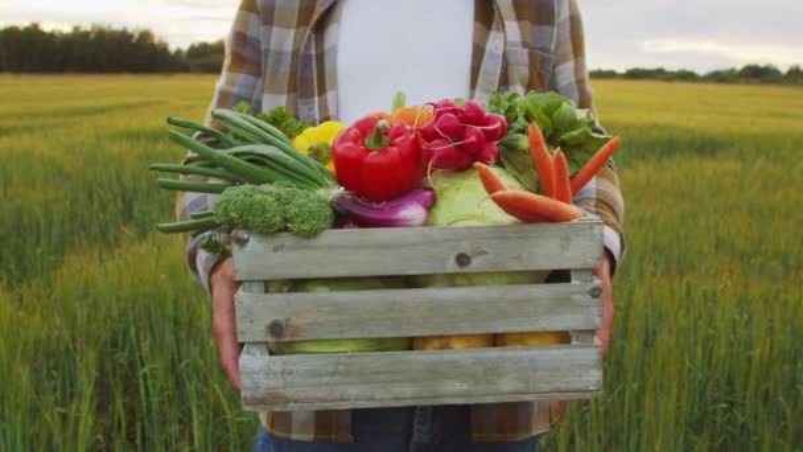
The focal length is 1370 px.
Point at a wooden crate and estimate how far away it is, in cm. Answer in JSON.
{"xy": [420, 316], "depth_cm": 151.8}
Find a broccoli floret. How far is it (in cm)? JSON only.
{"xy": [274, 209], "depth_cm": 147.1}
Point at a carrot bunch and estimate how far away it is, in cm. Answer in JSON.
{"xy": [548, 181], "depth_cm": 154.7}
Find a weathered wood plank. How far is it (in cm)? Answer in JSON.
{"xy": [420, 251], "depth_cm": 149.2}
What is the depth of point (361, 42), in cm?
188.1
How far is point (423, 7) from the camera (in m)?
1.89
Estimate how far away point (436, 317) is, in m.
1.52
